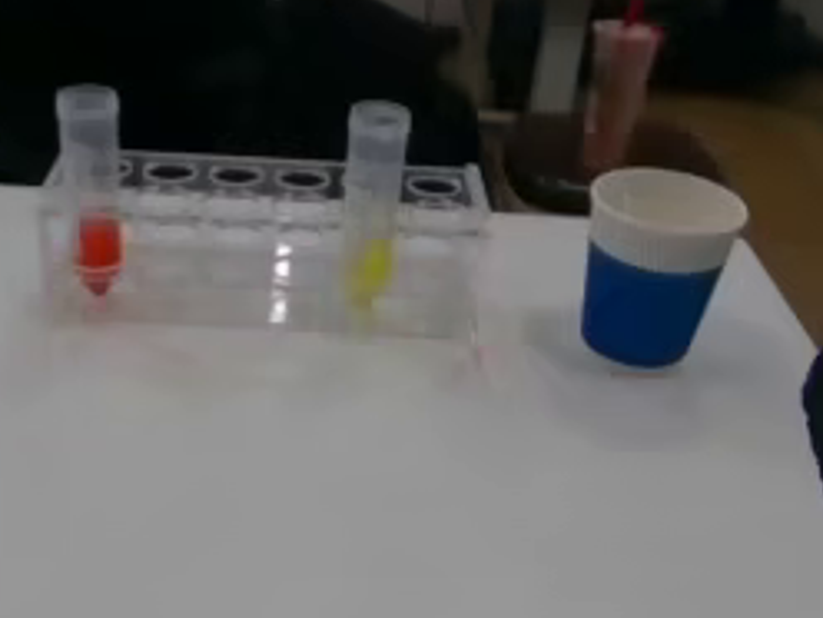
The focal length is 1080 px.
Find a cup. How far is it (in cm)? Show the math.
Location: (668, 217)
Edge pixels: (655, 368), (671, 173)
Apparent size = sqrt((671 - 655)^2 + (368 - 173)^2) = 196 px
Actual size ≈ 10.1 cm
Depth = focal length * actual size / apparent size = 1080 * 10.1 / 196 = 55.7 cm
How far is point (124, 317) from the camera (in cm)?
60.5
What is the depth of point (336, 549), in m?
0.461
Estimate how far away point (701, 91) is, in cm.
314.4
